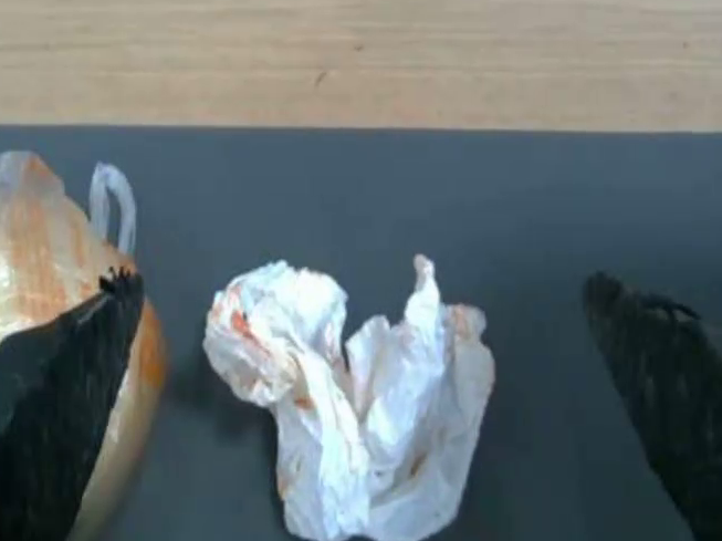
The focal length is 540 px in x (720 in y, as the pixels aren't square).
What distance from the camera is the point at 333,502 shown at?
0.14m

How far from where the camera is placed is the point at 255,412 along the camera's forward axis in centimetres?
18.1

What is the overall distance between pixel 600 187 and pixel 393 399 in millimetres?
163

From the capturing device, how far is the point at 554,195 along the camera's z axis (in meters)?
0.25

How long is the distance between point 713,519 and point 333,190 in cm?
17.3

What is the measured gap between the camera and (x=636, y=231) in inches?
9.80

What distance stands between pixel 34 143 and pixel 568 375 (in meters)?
0.23

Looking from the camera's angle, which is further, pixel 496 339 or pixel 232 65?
pixel 232 65

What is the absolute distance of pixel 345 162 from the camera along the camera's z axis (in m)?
0.25

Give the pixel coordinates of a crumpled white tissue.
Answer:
(354, 398)

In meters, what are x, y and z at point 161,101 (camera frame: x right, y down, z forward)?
(-0.098, -0.063, 0.261)

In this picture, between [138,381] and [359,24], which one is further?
[359,24]

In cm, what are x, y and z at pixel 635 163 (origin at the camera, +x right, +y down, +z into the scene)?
(13.3, -3.9, 27.4)

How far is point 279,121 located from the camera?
26.2 centimetres

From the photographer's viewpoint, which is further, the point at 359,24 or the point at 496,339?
the point at 359,24

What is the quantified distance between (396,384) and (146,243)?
4.68 inches

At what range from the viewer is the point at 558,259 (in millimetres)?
234

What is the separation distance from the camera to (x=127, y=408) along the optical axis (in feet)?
0.46
